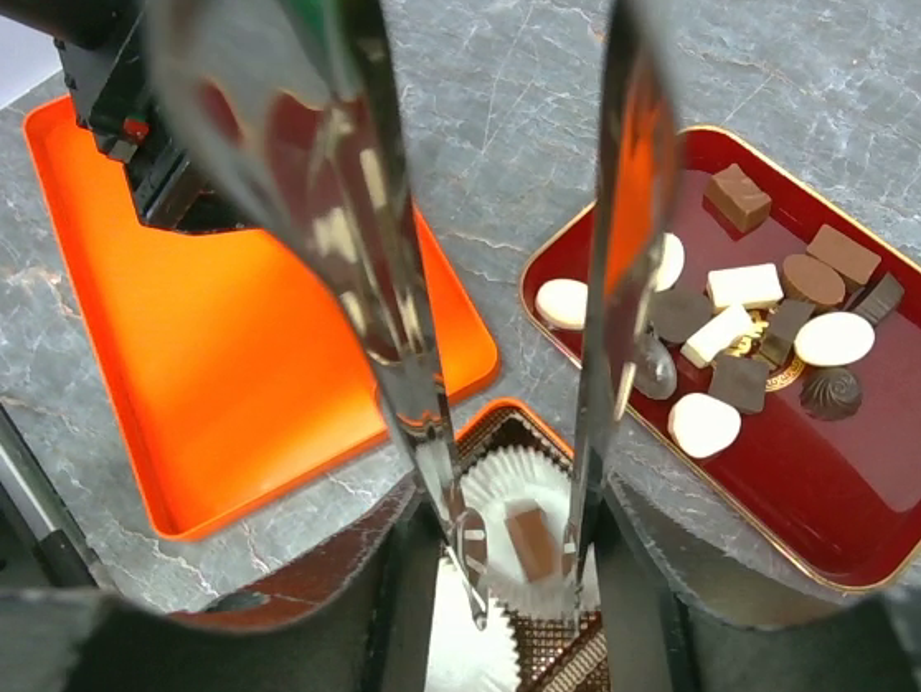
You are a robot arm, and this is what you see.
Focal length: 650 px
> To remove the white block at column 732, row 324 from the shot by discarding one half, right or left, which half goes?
right
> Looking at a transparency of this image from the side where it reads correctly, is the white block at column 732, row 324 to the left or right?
right
